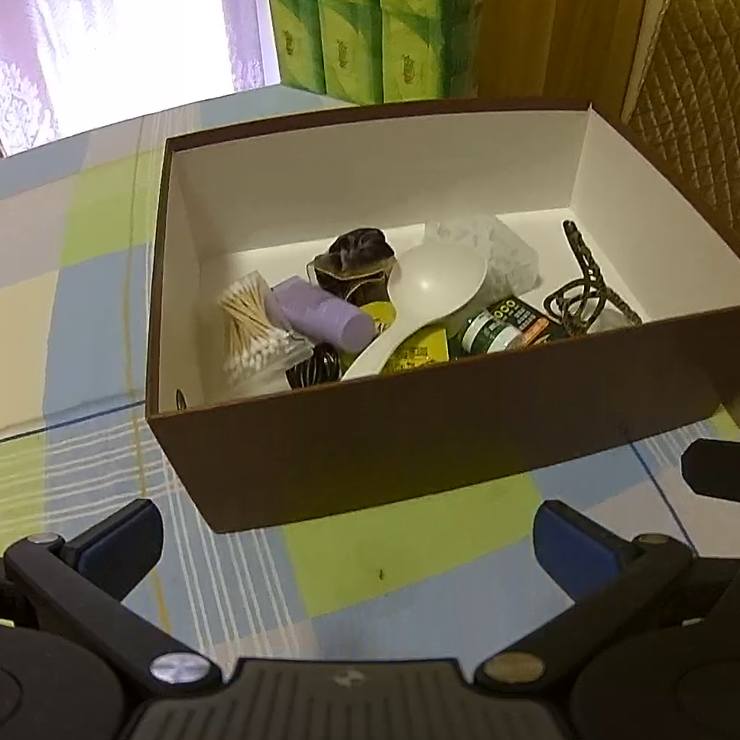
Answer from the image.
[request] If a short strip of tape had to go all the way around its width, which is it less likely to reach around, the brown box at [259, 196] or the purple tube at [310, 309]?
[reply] the brown box
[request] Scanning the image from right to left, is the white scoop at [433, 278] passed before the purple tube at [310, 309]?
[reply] yes
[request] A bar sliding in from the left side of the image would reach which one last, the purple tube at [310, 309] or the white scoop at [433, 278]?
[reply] the white scoop
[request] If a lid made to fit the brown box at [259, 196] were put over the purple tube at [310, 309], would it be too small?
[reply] no
